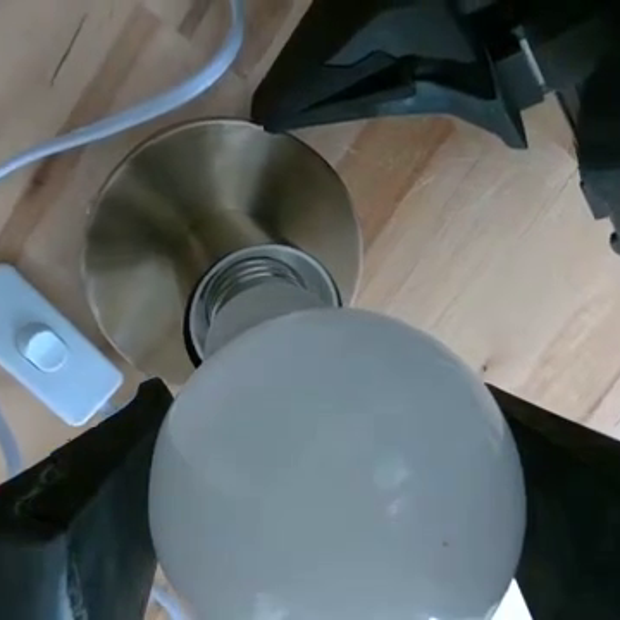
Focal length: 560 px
How far are you from the bulb? Measure from the fingertips.
Options: 20 mm | 28 mm | 40 mm
40 mm

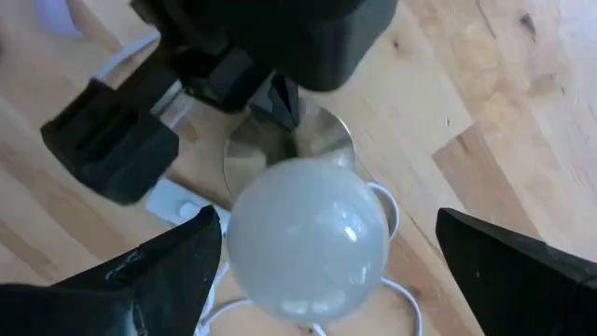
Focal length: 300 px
How far are you from the bulb? Measure from the fingertips. Roughly is fine.
18 mm

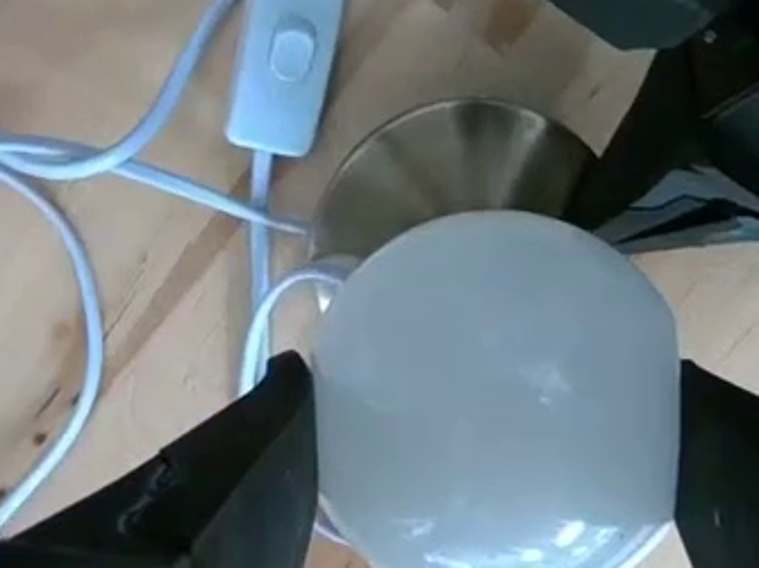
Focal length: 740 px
How far are you from the lightbulb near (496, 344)? Measure from the fingertips.
Options: 16 mm | 30 mm
16 mm

